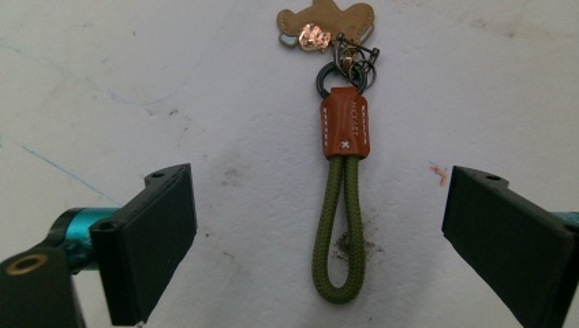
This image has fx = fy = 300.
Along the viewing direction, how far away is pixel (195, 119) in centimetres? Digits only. 17.3
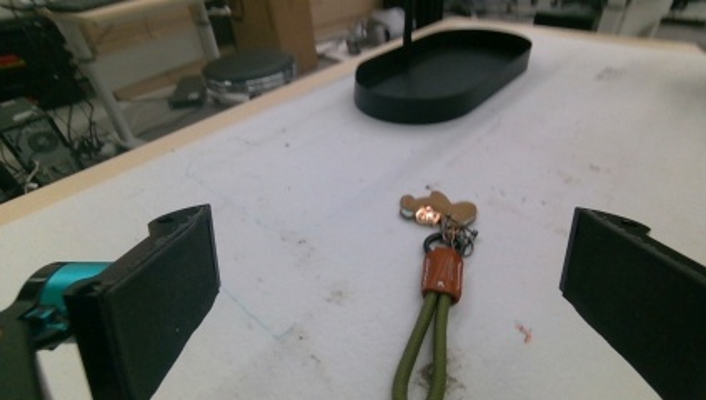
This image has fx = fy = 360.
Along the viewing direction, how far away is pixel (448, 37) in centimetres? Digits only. 57.3
